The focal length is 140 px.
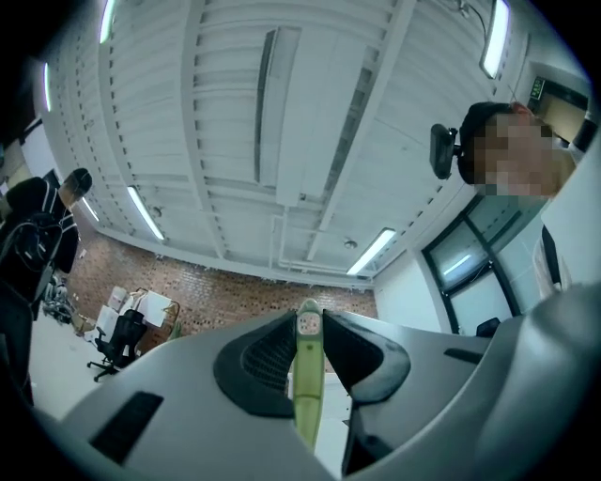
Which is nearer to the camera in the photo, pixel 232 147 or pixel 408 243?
pixel 232 147

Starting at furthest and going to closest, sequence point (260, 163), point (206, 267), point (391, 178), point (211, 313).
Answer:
point (206, 267)
point (211, 313)
point (391, 178)
point (260, 163)

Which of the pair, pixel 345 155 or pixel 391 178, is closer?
pixel 345 155

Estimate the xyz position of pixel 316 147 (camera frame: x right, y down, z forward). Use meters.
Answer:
(0.095, -0.817, 1.121)

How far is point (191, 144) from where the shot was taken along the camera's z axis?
1.196m

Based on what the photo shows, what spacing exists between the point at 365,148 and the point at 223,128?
1.603 metres

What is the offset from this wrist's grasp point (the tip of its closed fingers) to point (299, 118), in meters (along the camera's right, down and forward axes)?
(-0.065, -1.035, 0.828)

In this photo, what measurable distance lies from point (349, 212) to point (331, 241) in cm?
68.6

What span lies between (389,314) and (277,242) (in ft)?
8.501

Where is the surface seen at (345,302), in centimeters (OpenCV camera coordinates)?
(81.9, 131.4, 279.5)

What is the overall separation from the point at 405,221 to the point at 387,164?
110.5 cm

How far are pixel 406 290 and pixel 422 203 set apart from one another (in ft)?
4.948

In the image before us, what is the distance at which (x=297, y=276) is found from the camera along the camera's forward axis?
9.505 ft

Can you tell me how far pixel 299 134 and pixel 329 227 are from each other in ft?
4.924

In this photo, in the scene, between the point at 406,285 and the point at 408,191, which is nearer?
the point at 408,191

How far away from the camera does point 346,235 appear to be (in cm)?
241.3

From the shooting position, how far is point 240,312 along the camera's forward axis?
225.3cm

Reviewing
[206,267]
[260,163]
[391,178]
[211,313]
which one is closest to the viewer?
[260,163]

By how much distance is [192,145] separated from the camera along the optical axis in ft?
3.989

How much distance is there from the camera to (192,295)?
2.178 m

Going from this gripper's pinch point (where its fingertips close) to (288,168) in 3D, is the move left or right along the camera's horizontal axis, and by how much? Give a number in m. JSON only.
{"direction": "left", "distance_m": 0.174}

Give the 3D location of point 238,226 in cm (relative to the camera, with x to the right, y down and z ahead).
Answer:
(-118.6, -24.3, 236.9)

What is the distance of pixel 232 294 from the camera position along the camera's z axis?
2415 millimetres

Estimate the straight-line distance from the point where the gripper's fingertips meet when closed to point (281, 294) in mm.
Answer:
2779

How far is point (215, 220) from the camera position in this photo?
2.250m

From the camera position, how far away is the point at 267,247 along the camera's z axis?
275.9cm

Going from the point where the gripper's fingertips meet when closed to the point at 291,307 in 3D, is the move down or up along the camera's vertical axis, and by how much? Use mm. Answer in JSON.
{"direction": "down", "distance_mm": 1214}
